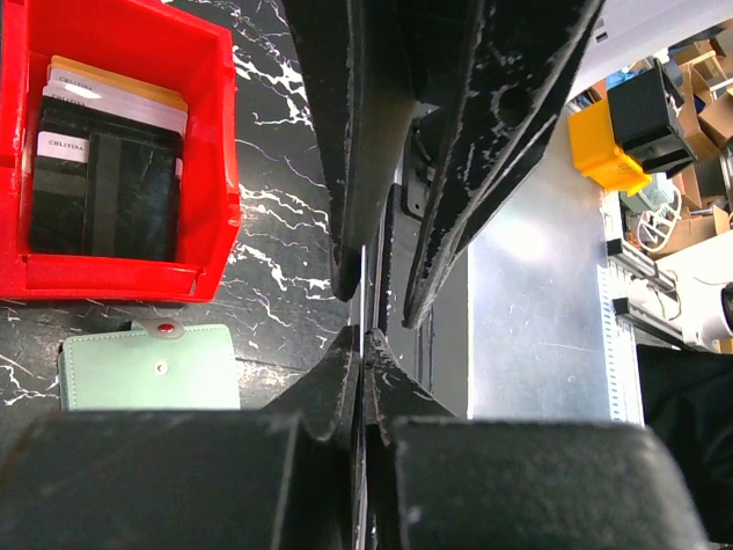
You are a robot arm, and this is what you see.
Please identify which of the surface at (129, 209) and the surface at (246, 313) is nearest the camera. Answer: the surface at (129, 209)
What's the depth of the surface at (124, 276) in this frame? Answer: 0.268m
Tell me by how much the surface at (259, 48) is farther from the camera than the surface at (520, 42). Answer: 0.331m
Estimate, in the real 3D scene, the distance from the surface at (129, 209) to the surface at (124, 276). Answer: 0.059m
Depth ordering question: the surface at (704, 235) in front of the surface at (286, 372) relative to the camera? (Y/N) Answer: N
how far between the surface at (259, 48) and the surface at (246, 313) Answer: 0.249m
